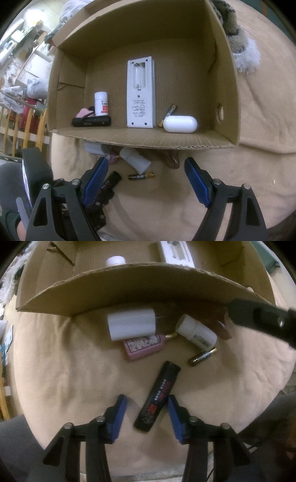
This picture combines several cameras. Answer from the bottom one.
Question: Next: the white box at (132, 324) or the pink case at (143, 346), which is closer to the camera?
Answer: The white box.

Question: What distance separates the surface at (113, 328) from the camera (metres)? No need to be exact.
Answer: Roughly 0.09 metres.

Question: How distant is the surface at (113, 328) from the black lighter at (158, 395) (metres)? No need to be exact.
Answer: Roughly 0.08 metres.

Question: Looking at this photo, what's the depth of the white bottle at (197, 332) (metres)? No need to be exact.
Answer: Roughly 0.11 metres.

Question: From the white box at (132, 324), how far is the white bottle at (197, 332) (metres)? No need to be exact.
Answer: Roughly 0.07 metres.

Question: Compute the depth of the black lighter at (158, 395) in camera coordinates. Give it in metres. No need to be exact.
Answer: Roughly 0.11 metres.

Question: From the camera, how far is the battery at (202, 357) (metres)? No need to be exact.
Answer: Roughly 0.12 metres.

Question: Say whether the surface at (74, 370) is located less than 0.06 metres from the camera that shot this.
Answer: No.

